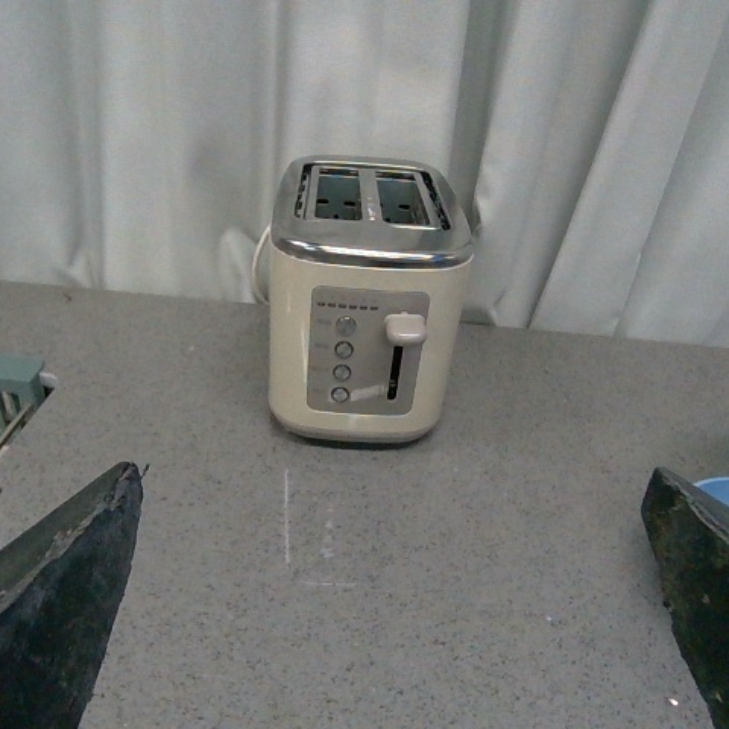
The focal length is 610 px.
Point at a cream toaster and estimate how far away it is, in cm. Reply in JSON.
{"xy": [369, 251], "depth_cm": 41.7}
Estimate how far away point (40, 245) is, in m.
0.717
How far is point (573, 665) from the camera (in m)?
0.363
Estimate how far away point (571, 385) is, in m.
0.632
